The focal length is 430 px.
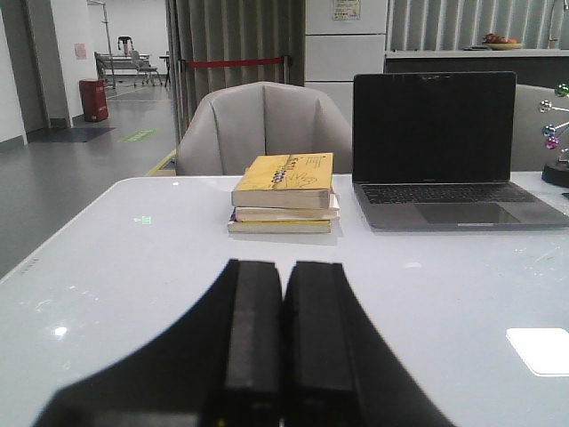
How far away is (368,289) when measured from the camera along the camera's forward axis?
0.50 metres

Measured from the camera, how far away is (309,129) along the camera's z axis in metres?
1.20

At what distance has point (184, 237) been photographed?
0.65 m

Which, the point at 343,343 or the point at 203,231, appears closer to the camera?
the point at 343,343

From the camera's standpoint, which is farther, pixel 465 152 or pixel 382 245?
pixel 465 152

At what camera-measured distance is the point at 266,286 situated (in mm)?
104

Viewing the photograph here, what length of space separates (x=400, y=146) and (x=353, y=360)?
800 millimetres

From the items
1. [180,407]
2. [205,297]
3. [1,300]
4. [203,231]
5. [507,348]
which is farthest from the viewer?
[203,231]

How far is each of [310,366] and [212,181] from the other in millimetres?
846

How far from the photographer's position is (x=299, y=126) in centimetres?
120.5

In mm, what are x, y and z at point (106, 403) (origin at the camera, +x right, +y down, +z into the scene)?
(-25, 29, 61)

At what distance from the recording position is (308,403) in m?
0.07

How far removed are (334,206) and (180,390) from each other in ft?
1.97

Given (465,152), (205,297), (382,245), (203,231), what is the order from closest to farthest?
(205,297) → (382,245) → (203,231) → (465,152)

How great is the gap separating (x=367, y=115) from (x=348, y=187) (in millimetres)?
143

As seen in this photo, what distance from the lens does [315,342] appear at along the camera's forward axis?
8.1 cm

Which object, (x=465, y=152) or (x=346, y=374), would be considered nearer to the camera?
(x=346, y=374)

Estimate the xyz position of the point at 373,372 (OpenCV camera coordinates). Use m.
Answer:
(0.015, 0.030, 0.075)

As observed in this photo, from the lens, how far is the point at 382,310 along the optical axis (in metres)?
0.46

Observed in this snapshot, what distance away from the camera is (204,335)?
0.268 ft

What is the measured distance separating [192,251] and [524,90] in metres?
0.94

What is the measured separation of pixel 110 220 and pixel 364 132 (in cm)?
47.9

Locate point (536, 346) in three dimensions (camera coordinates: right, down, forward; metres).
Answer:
(0.232, 0.141, 0.406)
